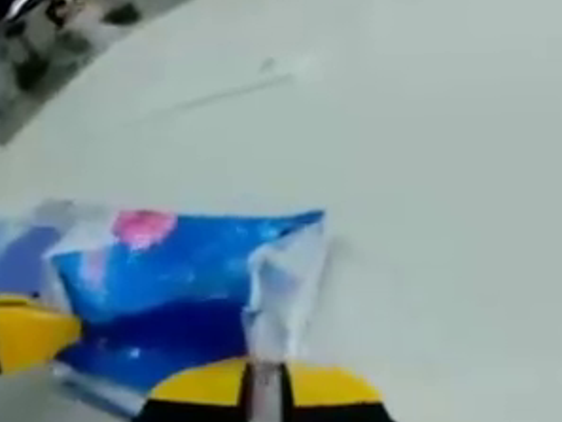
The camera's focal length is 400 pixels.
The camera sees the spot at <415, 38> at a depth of 274 millimeters.
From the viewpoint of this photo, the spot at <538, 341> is 105 millimeters away.
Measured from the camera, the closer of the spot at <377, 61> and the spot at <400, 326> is the spot at <400, 326>.
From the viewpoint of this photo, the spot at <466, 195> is 159 millimeters away.
